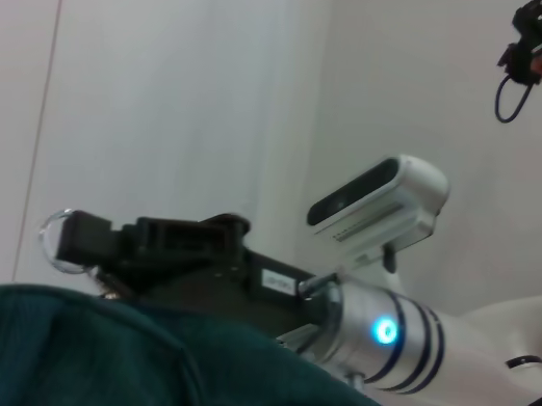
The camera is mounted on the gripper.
Relative to the camera, the surface at (185,139) sits at a depth of 2.9 feet.
When the surface at (129,54) and the surface at (305,16) are compared by distance to the camera, the closer is the surface at (129,54).
The distance between the lens and the surface at (275,81) is 4.1 feet.
Looking at the surface at (359,2) and the surface at (23,220), the camera sits closer to the surface at (23,220).
The vector from the surface at (305,16) to the surface at (295,32) has a length of 0.2 feet.
The range from the camera to the surface at (295,32) is 4.3 feet.
Taking depth into account, the surface at (129,54) and the surface at (185,139) are 0.6 feet apart.
Going straight from the surface at (23,220) to the surface at (275,81) covers 2.4 feet.
